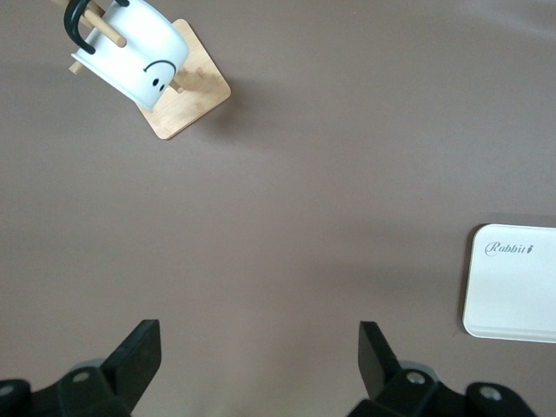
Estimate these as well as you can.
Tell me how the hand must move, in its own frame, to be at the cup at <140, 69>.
Left by 13.6 cm, up by 19.4 cm and forward by 19.9 cm.
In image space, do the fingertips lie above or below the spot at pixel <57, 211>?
Below.
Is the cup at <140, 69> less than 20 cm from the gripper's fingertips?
No.
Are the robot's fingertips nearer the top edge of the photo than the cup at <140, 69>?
No.
